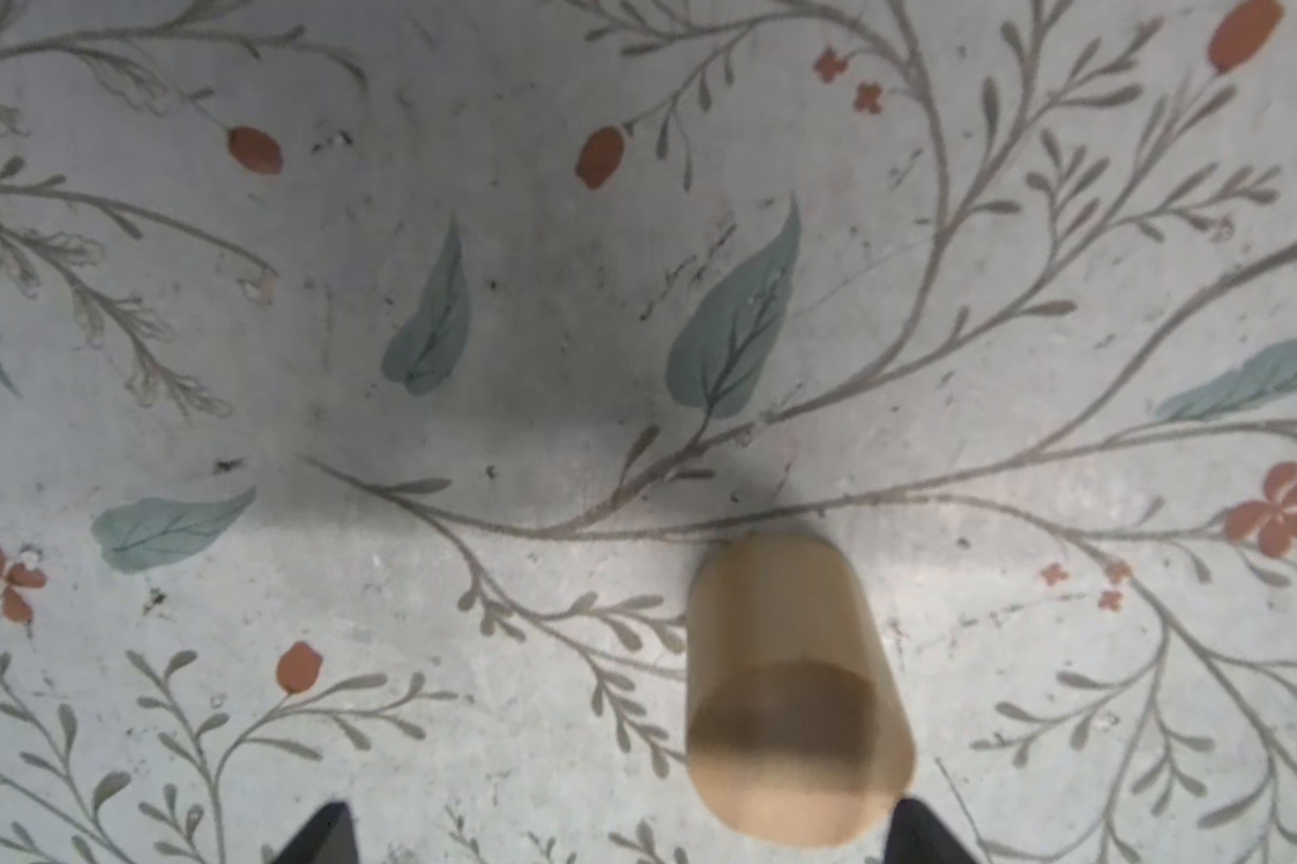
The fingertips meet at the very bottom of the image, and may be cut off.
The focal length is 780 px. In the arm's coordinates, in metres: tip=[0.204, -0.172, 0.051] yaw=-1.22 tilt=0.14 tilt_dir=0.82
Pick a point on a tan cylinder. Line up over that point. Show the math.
Tan cylinder: pixel (797, 727)
Going straight down, the gripper lands at: (625, 631)
Error right in the picture ≈ 0.024 m
Error up in the picture ≈ 0.008 m (as if seen from straight overhead; perspective puts the point's pixel below the landing spot)
Picture right, in the arm's axes = (cos(yaw), sin(yaw)) = (cos(-1.22), sin(-1.22)) = (0.344, -0.939)
Picture up, in the arm's axes = (-sin(yaw), cos(yaw)) = (0.939, 0.344)
Move = error right × picture right + error up × picture up = 0.024 × (0.344, -0.939) + 0.008 × (0.939, 0.344) = (0.016, -0.020) m
Goal = tip + move = (0.204, -0.172) + (0.016, -0.020) = (0.220, -0.192) m
Length of the move = √(0.016² + (-0.020)²) = 0.026 m
Already lined up (within 0.02 m)? 0.026 ≥ 0.02, so no
